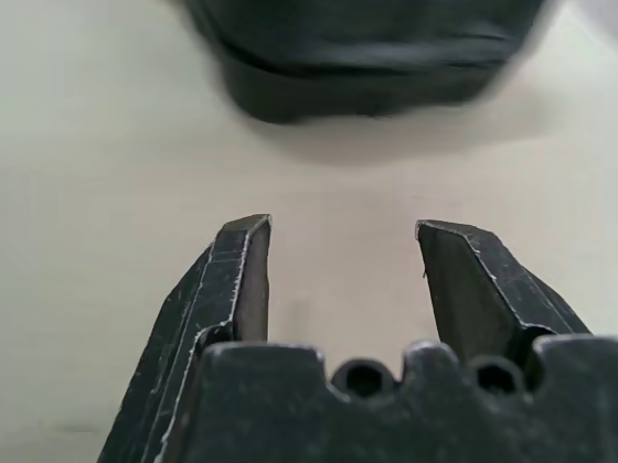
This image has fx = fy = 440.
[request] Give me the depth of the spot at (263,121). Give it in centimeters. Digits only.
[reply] 17
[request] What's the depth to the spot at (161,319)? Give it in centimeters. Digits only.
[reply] 7
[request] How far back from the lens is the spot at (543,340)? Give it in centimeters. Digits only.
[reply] 6
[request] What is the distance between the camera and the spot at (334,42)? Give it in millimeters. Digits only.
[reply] 151
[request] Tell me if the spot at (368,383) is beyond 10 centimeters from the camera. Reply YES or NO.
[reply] NO.
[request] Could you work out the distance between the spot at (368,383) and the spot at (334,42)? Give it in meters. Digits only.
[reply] 0.13
